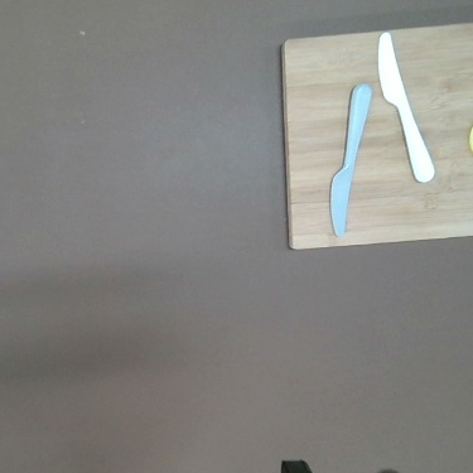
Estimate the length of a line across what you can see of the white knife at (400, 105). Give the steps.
Real size ≈ 17.1 cm
Edge pixels: (378, 41), (426, 182)
Apparent size = sqrt((426 - 378)^2 + (182 - 41)^2) = 149 px
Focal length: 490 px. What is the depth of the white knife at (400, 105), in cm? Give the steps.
Distance from the camera = focal length * real size / apparent size = 490 * 17.1 / 149 = 56.2 cm
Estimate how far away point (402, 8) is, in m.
0.555
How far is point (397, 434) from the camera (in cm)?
64.5
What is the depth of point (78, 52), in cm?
56.6
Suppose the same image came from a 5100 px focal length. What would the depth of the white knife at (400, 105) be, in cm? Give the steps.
Distance from the camera = focal length * real size / apparent size = 5100 * 17.1 / 149 = 585.3 cm
